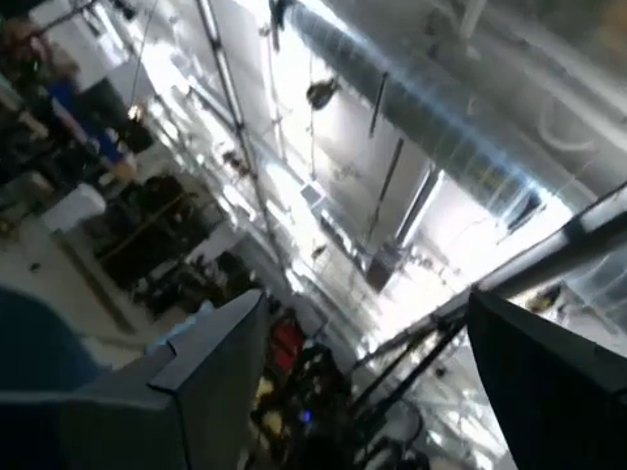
measured depth of the point at 252,300: 0.10 metres
farther object (the point at 218,157 | the point at 102,385): the point at 218,157
the point at 600,183 depth: 2.03 metres
viewer distance to the point at 149,242: 5.58 metres
the point at 213,285/the point at 455,240 closer to camera: the point at 455,240
